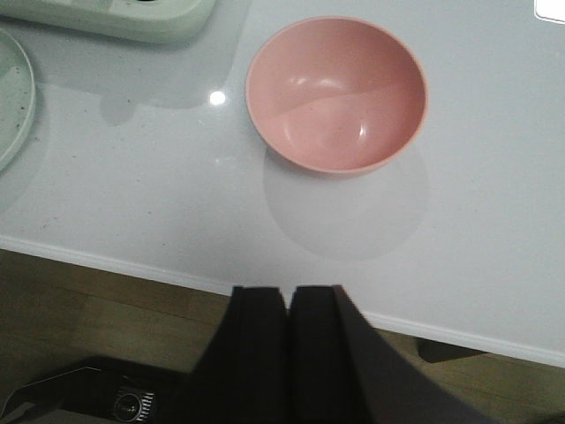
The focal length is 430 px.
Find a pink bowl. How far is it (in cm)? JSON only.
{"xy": [336, 88], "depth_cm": 38.1}
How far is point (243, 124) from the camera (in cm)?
38.3
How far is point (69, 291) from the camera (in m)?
1.12
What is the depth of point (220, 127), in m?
0.38
